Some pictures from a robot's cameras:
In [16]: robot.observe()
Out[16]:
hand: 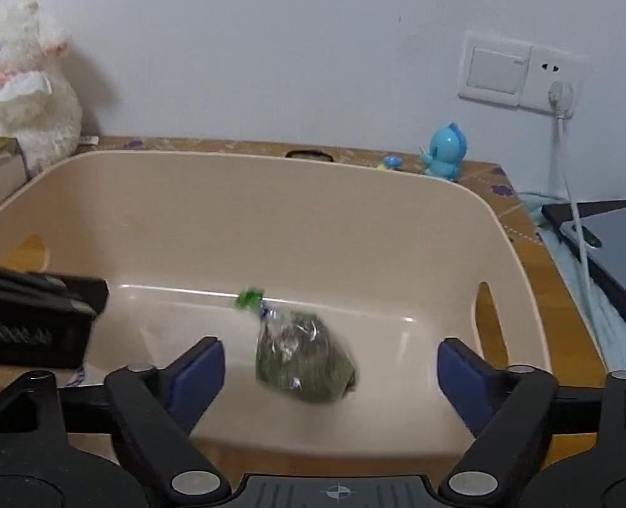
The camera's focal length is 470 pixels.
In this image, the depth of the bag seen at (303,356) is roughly 11.5 inches.
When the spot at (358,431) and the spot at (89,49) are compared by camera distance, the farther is the spot at (89,49).
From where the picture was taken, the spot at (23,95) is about 18.3 inches away.
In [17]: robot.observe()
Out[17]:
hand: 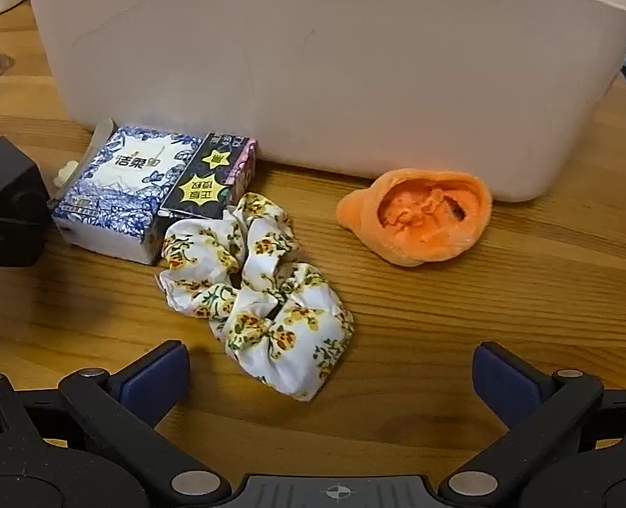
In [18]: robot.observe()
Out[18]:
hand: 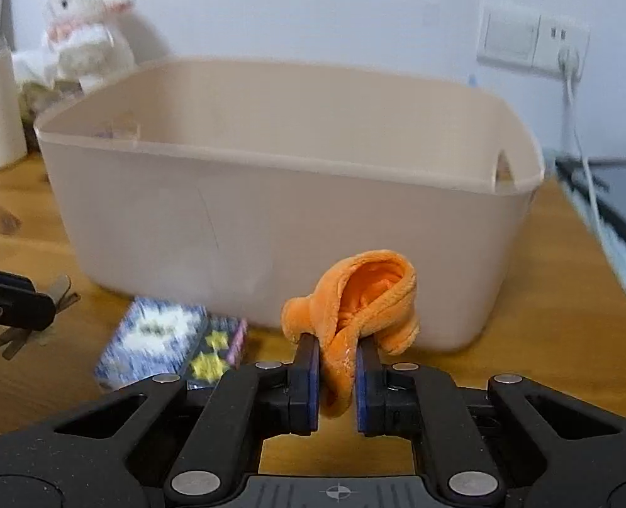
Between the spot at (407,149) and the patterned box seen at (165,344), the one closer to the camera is the patterned box seen at (165,344).
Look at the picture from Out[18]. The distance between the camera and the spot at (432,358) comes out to 10.6 inches.
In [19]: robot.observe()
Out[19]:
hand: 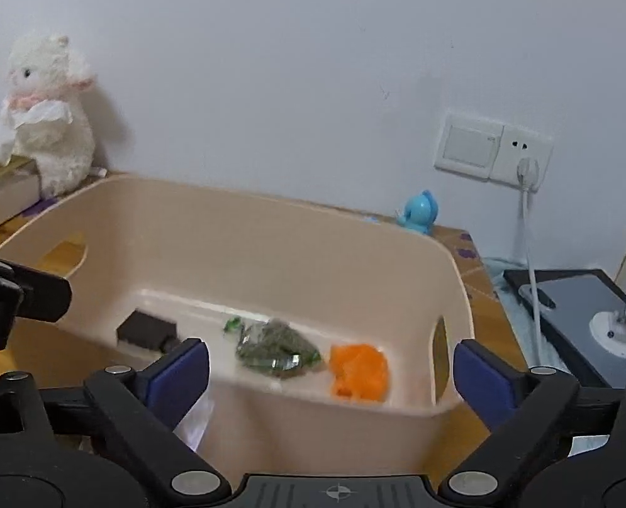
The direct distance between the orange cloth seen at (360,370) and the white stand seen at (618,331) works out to 17.0 inches.
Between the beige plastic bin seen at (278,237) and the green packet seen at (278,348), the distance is 3.7 inches.
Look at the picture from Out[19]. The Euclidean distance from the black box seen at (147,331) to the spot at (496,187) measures 21.7 inches.
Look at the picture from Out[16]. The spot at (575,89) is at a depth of 21.4 inches.
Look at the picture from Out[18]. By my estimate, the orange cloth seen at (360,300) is 5.7 inches from the camera.
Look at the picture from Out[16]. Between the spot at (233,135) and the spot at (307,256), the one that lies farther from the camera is the spot at (233,135).
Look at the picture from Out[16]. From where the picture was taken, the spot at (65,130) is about 21.4 inches away.
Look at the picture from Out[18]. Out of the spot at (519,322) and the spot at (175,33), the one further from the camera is the spot at (175,33).
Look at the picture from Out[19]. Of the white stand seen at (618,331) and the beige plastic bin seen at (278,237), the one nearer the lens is the beige plastic bin.
